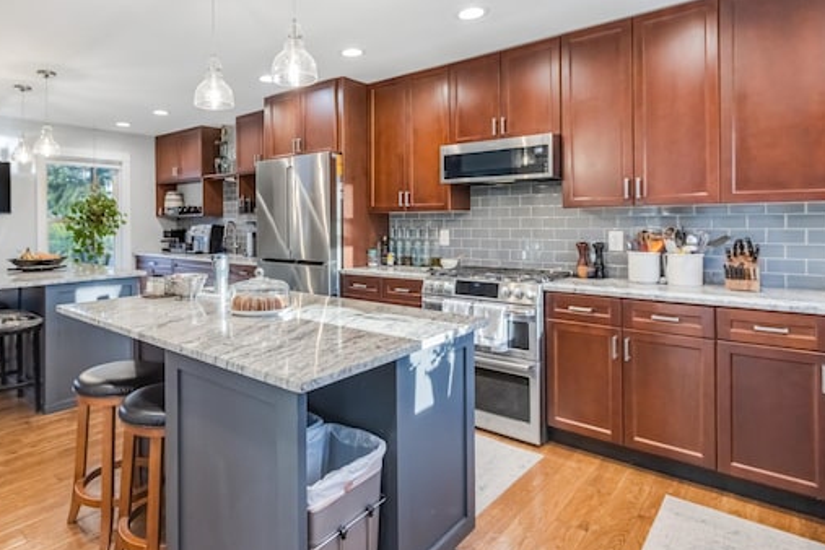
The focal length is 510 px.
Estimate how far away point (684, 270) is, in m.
2.719
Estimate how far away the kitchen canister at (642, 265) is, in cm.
288.7
